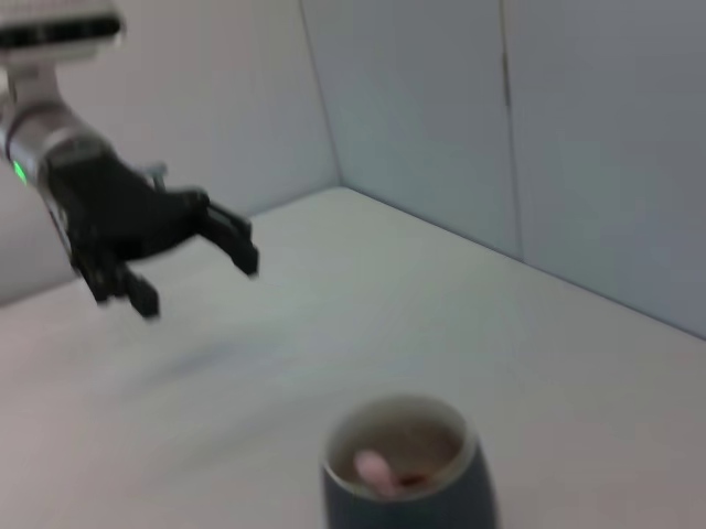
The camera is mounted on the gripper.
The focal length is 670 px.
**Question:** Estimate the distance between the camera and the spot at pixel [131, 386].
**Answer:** 0.579 m.

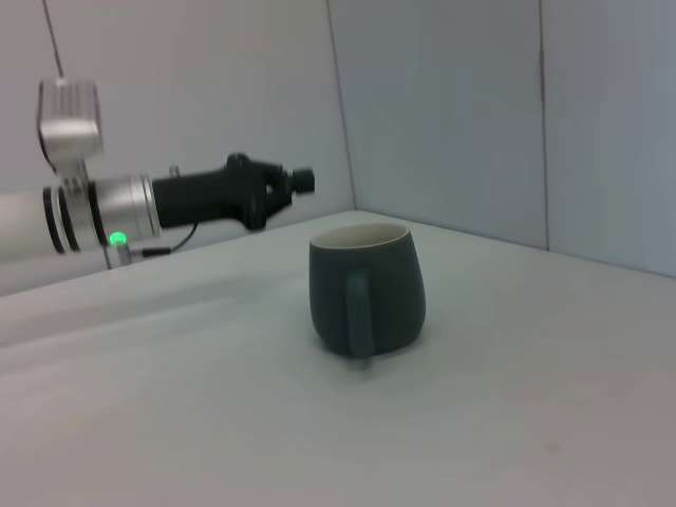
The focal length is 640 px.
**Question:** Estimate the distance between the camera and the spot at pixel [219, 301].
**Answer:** 0.663 m.

